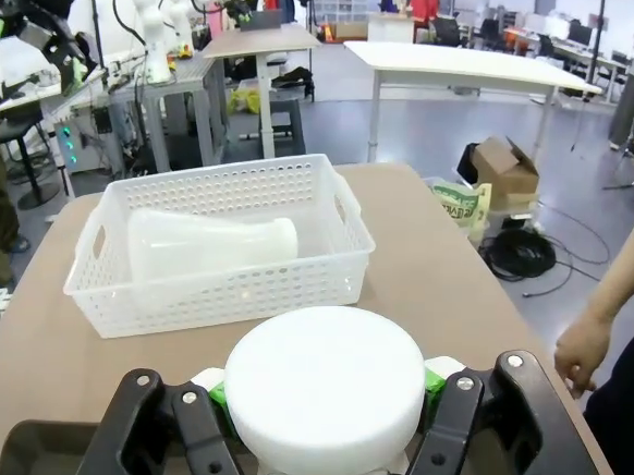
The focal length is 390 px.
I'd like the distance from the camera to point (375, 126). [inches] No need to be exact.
75in
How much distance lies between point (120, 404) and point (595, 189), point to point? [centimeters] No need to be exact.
307cm
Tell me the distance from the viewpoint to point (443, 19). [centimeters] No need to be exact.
427cm
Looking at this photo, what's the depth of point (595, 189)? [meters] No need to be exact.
2.34m
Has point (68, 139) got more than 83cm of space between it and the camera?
yep
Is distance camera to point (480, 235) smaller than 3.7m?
yep
